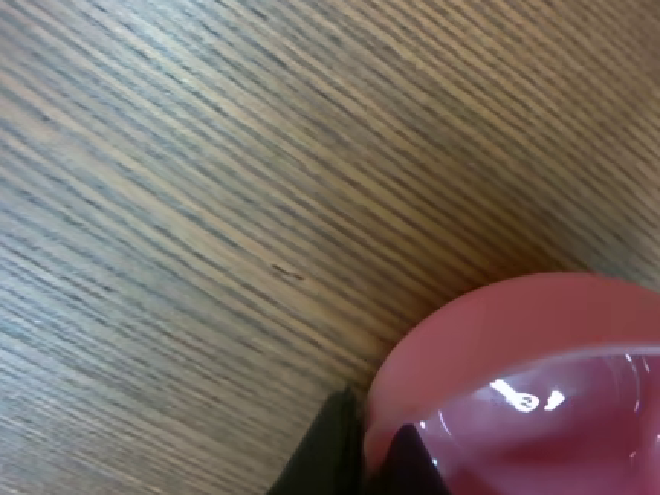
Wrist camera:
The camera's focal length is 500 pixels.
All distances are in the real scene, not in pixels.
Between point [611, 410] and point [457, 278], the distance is 4.3cm.
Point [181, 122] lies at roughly 9.7cm from the camera.
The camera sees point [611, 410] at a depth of 10.0cm.
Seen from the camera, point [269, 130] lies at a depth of 9.8cm.
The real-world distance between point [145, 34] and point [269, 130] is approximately 2.8cm.
